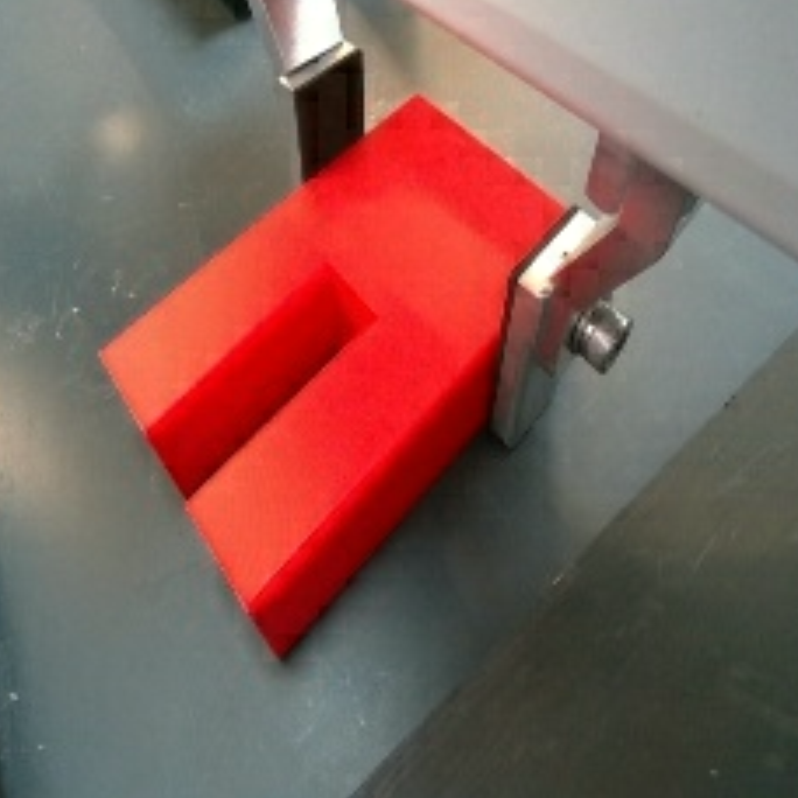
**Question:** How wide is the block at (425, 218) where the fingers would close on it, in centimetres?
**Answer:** 6.9 centimetres

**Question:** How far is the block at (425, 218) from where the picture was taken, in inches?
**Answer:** 5.6 inches

